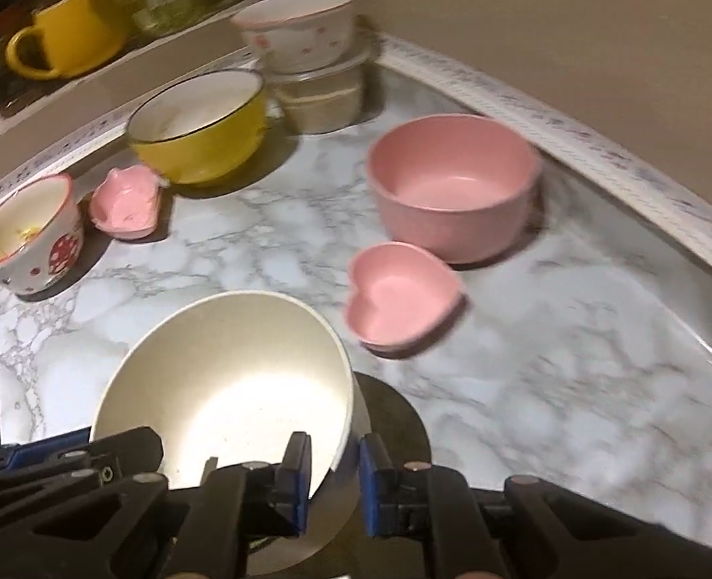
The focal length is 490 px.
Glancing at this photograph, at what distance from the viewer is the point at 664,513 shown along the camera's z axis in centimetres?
19.5

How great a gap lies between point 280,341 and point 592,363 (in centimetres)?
18.1

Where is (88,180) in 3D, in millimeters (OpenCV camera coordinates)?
(-272, -117, 447)

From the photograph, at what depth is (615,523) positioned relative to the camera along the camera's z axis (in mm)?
67

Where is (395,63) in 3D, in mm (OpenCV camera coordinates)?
(38, -211, 429)

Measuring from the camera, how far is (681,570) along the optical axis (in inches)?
1.97

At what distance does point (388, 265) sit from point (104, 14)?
1.215 feet

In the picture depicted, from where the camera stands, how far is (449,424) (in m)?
0.252

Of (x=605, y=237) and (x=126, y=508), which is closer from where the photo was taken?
(x=126, y=508)

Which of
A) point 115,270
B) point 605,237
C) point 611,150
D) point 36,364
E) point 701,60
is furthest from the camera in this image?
point 115,270

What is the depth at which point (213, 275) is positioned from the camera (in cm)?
35.7

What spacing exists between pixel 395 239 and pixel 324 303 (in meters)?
0.062

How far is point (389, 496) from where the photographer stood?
96 mm

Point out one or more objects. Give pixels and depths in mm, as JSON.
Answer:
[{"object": "round pink bowl", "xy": [453, 188], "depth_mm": 364}, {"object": "pink heart-shaped dish", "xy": [403, 301], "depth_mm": 308}]

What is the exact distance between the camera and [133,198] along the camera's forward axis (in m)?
0.428

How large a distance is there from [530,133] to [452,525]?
31.1 centimetres

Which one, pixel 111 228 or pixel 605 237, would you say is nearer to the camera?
pixel 605 237

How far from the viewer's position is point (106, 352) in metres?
0.324
